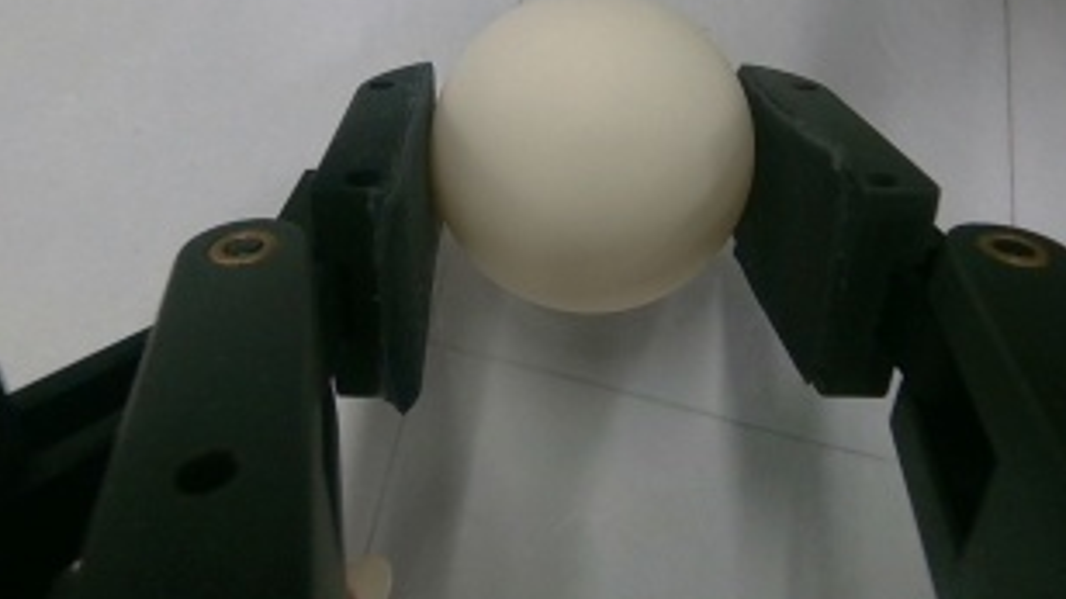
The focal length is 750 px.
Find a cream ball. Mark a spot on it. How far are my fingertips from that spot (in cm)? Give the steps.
Where the fingertips would meet: pixel (569, 161), depth ≈ 10.8 cm
Cream ball: pixel (593, 147), depth ≈ 7.0 cm
Ahead = object depth - fingertip depth = 7.0 - 10.8 = -3.8 cm
Right of the fingertips ≈ 0.1 cm
Down from the fingertips ≈ 0.0 cm
Total distance = √(ahead² + right² + down²) = √((-3.8)² + 0.1² + 0.0²) = 3.8 cm
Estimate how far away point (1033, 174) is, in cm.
13.5
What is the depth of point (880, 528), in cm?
10.8
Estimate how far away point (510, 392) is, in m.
0.107
